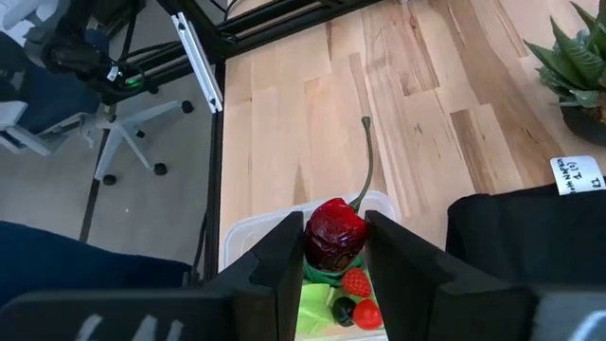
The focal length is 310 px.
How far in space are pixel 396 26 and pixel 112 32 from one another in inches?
114.17

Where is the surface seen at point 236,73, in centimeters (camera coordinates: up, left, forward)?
(16.5, 12.3, 52.0)

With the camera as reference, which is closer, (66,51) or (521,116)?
(521,116)

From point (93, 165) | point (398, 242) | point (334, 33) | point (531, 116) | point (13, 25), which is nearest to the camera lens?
point (398, 242)

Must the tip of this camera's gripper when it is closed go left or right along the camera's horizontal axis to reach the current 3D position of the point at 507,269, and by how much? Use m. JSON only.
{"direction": "right", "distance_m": 0.161}

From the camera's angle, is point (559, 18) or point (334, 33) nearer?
point (559, 18)

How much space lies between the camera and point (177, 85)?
190.1cm

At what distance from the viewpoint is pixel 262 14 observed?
52.2cm

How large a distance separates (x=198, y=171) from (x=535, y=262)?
152.8cm

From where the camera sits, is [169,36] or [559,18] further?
[169,36]

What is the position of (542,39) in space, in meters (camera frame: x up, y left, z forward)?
(0.151, -0.268, 0.350)

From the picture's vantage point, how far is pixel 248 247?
1.044 feet

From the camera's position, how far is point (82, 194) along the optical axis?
185.0 cm

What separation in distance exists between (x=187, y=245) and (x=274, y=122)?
118.8cm

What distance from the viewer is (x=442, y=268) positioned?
0.212 ft

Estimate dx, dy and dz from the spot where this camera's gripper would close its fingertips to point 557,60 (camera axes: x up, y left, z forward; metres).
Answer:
(0.110, -0.194, 0.142)

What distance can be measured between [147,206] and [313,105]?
1.49 m

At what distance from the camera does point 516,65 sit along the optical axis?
0.35 m

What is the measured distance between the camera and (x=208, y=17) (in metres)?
0.50

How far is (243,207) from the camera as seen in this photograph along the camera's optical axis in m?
0.41

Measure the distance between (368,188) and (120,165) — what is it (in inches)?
74.34

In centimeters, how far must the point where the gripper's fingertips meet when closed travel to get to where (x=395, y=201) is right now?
25.0

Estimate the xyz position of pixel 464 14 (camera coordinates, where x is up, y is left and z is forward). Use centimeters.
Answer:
(20.5, -20.4, 40.1)

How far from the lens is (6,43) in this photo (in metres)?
1.42

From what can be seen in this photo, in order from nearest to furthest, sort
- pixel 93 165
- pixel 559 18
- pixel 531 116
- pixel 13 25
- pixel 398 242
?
pixel 398 242 < pixel 531 116 < pixel 559 18 < pixel 13 25 < pixel 93 165

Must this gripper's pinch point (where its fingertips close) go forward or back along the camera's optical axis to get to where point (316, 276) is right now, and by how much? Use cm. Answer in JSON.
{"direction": "forward", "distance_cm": 17.2}

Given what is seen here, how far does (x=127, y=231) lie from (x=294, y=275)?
5.981 feet
